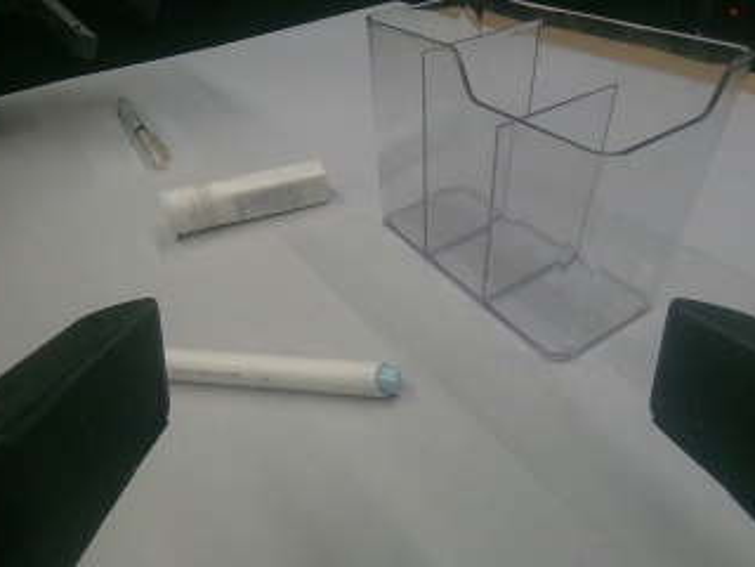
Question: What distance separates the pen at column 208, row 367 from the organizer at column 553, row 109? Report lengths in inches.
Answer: about 6 in

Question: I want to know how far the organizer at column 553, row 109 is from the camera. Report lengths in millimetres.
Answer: about 177 mm

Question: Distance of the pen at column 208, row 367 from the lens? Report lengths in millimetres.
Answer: about 194 mm

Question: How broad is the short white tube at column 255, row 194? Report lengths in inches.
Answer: about 1 in

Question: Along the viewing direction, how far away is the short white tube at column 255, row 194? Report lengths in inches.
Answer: about 11 in

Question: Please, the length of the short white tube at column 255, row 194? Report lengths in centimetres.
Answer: about 9 cm

